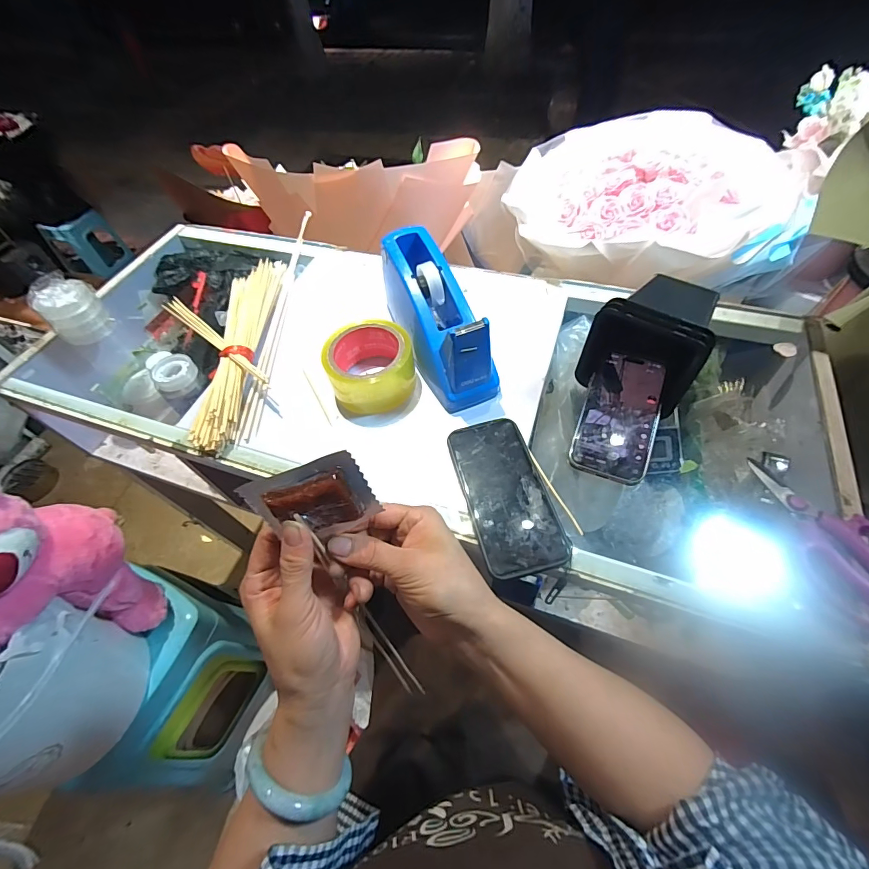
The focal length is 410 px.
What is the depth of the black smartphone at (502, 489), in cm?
39.8
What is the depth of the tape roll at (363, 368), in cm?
48.0
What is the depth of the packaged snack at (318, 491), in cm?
25.3
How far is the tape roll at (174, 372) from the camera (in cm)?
52.8
